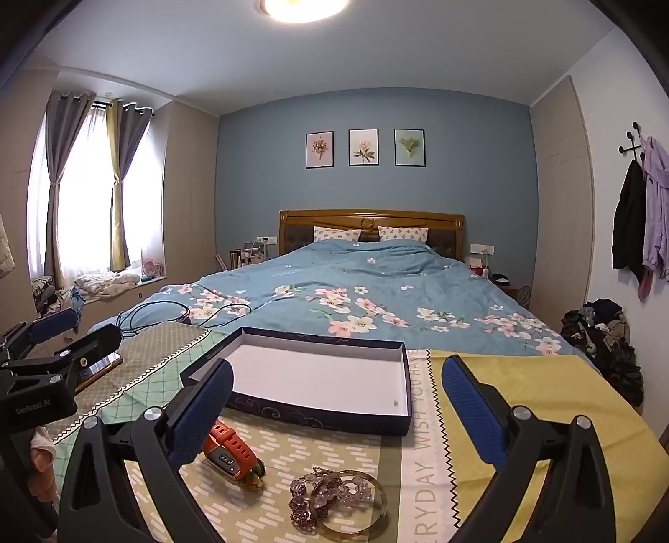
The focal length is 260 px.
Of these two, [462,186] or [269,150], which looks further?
[269,150]

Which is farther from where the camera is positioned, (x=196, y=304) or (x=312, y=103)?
(x=312, y=103)

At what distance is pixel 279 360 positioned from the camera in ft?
1.324

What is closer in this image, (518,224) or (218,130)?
(518,224)

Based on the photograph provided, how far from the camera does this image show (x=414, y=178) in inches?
85.68

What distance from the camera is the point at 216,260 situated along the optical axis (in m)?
2.916

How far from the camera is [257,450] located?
0.219 m

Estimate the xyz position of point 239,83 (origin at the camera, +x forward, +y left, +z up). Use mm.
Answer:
(1779, 946, 2015)

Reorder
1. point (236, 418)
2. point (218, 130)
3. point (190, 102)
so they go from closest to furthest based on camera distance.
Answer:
point (236, 418), point (190, 102), point (218, 130)

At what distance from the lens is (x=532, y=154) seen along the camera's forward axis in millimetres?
1761

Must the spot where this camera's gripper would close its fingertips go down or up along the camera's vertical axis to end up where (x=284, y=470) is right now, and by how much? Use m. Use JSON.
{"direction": "down", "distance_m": 0.137}

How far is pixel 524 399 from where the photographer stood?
10.41 inches

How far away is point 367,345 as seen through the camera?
1.378ft

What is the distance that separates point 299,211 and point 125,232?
182.7 centimetres

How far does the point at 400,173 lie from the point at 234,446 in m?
2.467

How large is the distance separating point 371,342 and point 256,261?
7.827 feet

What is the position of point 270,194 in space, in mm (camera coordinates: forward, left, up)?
(2566, 700, 1023)

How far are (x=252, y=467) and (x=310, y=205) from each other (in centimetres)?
252.7

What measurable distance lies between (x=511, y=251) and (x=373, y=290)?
1.903 meters

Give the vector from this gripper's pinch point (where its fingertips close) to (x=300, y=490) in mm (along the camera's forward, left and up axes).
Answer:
(42, 32, -137)

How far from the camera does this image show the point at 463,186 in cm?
207.5

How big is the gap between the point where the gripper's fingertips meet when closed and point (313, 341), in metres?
0.314

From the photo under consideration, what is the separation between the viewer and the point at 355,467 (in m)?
0.204

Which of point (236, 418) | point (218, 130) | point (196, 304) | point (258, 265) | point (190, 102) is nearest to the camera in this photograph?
point (236, 418)

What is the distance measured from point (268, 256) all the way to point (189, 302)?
179.7cm

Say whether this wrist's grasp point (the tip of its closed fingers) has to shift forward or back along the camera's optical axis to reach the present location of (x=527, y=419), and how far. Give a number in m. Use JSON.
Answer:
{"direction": "back", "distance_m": 0.076}

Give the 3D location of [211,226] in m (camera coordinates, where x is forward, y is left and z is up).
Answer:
(2.760, 1.486, 0.751)
